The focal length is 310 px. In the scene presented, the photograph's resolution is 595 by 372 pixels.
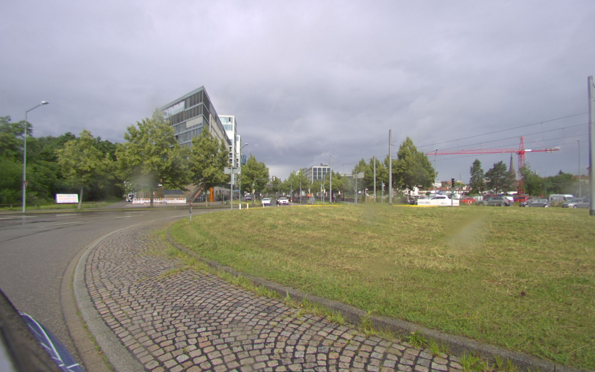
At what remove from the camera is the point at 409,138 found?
233ft

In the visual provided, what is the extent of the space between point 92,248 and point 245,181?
6654 centimetres

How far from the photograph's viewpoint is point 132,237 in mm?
9824

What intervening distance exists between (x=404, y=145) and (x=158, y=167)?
5241 centimetres

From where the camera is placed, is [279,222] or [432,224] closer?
[432,224]

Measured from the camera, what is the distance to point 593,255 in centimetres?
598

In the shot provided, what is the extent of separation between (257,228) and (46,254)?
566 cm

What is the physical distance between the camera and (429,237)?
8.00 meters

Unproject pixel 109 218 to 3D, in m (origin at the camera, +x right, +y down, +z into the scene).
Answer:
(-12.31, 2.18, 20.75)

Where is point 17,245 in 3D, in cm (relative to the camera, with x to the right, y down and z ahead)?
(-830, 177, 933)

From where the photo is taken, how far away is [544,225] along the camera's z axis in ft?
33.5

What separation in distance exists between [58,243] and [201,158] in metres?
37.5

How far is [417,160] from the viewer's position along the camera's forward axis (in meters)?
69.1

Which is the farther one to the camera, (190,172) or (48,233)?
(190,172)

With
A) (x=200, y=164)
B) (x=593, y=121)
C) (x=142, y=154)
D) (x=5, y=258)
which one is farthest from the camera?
(x=200, y=164)

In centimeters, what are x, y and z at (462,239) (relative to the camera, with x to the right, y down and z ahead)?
(435, 135, 793)

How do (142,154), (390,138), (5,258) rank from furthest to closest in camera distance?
(142,154) > (390,138) > (5,258)

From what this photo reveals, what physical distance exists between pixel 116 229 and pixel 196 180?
1382 inches

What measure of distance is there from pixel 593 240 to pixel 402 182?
2551 inches

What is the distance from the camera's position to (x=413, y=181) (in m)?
67.4

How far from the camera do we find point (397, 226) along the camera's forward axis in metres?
10.9

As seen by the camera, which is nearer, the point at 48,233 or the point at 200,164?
the point at 48,233

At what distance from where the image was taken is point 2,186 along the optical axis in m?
40.2
